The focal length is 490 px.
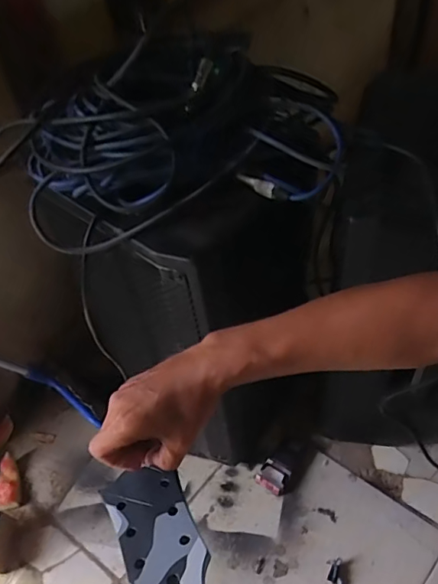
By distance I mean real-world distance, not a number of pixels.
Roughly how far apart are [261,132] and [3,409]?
0.72m

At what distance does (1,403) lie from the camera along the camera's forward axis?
0.94 meters

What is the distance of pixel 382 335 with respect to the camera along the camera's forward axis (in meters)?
0.42

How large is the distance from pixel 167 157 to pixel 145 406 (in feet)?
0.79

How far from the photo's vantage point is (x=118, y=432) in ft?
1.35

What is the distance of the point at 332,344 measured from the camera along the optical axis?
0.43 m

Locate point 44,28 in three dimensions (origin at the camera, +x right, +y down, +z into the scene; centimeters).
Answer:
(-24.1, -34.8, 83.9)

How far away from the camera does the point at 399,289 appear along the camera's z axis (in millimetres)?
413

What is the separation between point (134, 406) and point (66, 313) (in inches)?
23.52

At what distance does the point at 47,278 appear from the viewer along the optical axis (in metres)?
0.93

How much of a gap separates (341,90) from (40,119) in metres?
0.99

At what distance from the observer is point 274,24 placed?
123.9 centimetres

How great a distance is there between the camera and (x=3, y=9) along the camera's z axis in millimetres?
792

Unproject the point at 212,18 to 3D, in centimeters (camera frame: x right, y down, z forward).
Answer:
(-0.4, -54.2, 122.6)

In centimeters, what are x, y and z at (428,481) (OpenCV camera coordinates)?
(37.8, 34.3, 80.0)

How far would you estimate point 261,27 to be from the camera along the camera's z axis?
124.3cm
